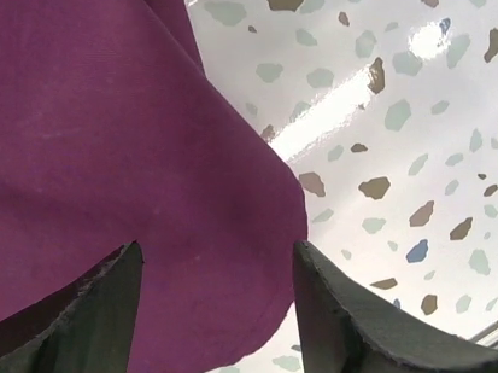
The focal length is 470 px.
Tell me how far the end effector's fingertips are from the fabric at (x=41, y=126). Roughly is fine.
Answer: 10 cm
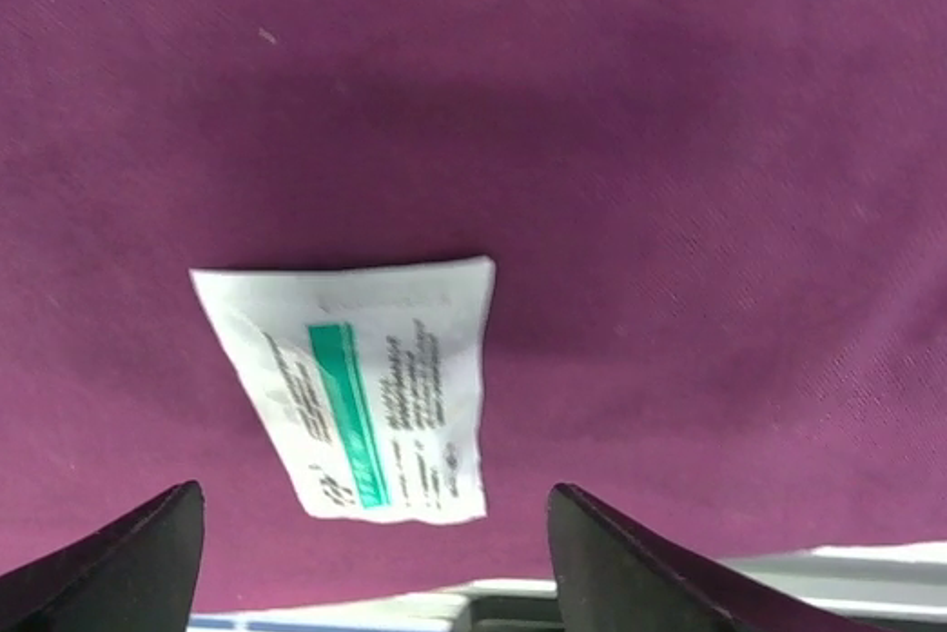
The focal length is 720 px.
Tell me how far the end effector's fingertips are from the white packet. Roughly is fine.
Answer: 3 cm
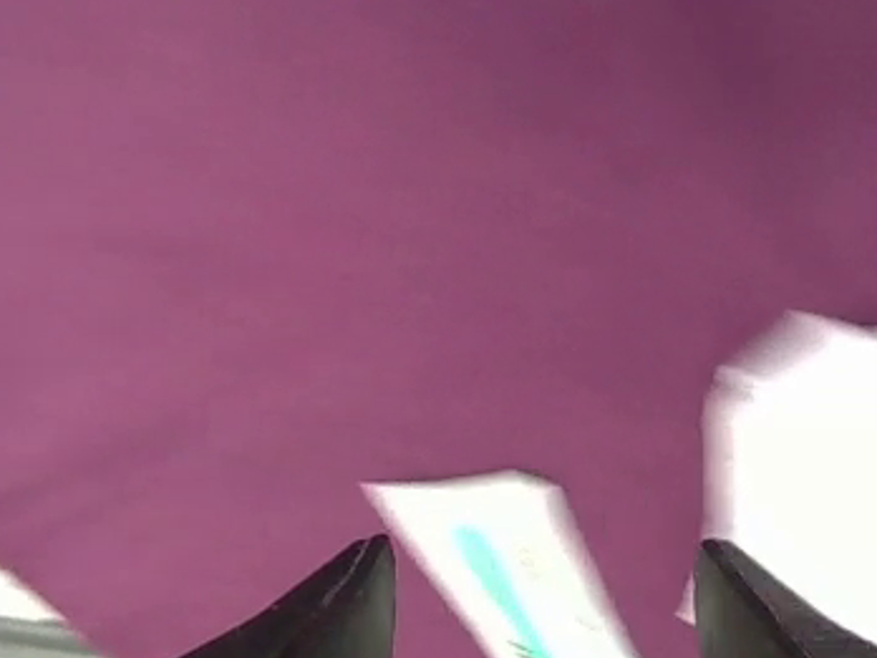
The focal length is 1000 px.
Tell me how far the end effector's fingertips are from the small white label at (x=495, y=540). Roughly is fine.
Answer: 13 cm
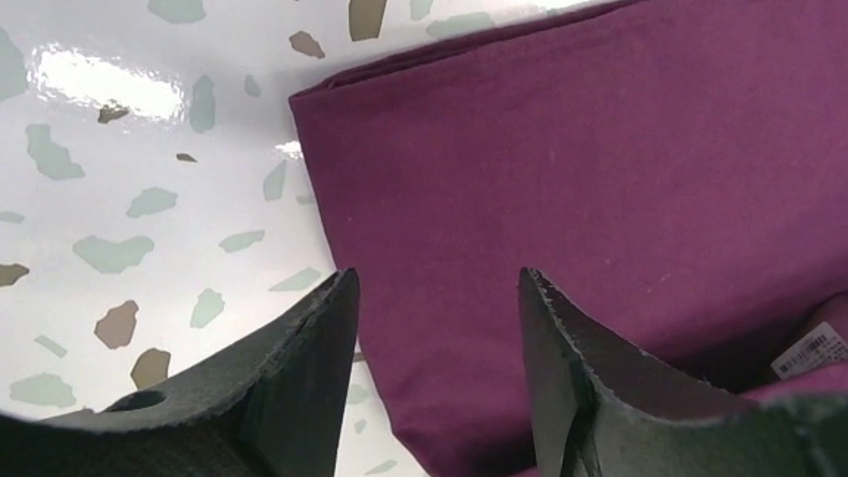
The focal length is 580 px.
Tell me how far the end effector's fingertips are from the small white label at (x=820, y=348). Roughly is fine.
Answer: 26 cm
